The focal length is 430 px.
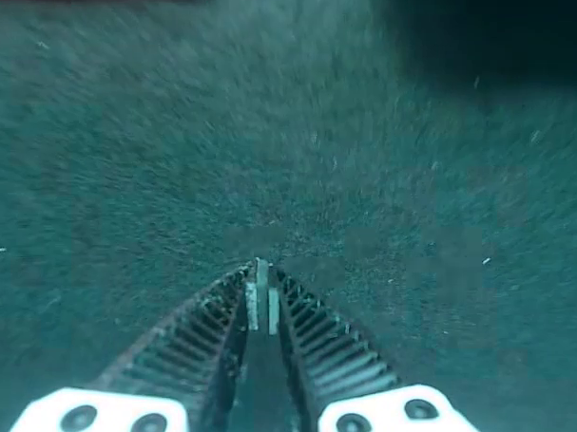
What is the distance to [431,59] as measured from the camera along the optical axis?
151 millimetres

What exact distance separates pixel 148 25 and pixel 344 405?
0.420 feet

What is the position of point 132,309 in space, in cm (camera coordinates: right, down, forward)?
(-5.8, 3.5, 16.1)

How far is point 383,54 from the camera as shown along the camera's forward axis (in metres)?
0.150

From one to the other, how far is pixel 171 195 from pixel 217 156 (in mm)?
22

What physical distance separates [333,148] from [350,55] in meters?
0.032

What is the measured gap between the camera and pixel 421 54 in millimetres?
151

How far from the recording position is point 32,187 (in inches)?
5.83

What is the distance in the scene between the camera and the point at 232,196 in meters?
0.156

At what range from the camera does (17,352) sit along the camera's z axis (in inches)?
6.32

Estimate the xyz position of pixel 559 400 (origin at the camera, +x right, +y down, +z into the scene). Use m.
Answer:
(0.115, 0.078, 0.186)

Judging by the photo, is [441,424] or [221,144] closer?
[441,424]

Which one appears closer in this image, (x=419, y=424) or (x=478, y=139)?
(x=419, y=424)

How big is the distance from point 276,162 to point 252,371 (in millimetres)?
78

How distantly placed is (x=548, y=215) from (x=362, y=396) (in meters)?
0.126

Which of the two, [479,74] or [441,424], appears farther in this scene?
[479,74]

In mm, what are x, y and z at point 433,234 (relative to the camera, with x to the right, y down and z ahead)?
(55, 7, 166)

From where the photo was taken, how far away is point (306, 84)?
0.492 feet

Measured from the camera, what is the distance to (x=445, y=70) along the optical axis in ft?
0.501

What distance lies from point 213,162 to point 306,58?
49 mm

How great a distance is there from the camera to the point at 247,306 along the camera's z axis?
119 mm
